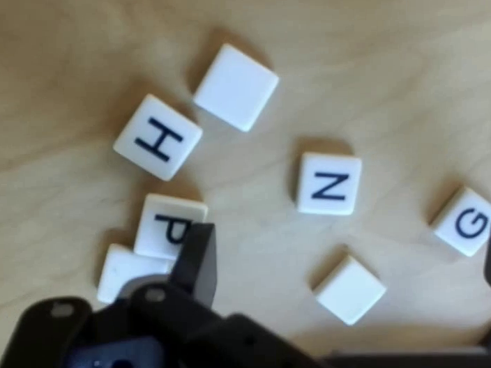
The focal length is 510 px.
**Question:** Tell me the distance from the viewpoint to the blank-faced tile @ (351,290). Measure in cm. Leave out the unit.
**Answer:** 17.3

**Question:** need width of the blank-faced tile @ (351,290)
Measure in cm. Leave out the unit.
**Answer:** 1.9

